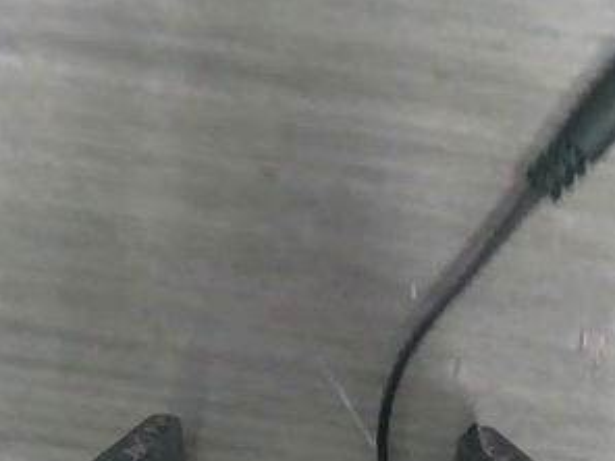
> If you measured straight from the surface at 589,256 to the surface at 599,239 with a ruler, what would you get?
roughly 0.3 centimetres
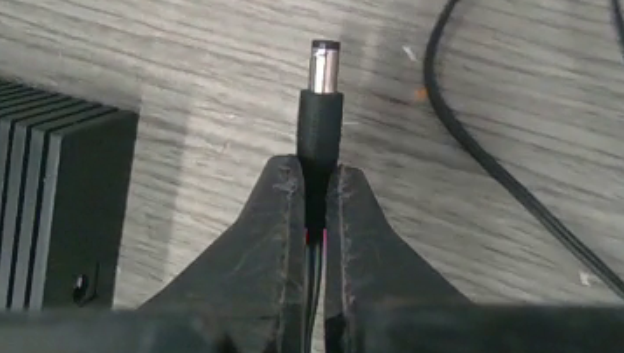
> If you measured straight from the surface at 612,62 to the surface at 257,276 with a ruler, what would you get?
roughly 8.8 centimetres
